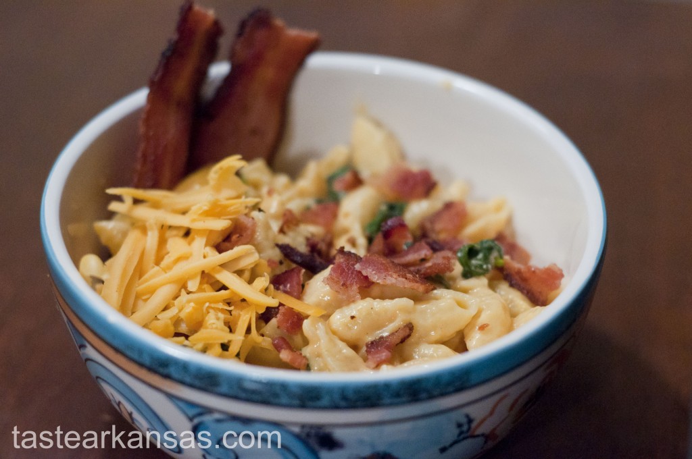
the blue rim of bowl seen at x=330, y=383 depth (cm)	25
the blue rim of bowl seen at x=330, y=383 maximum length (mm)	143
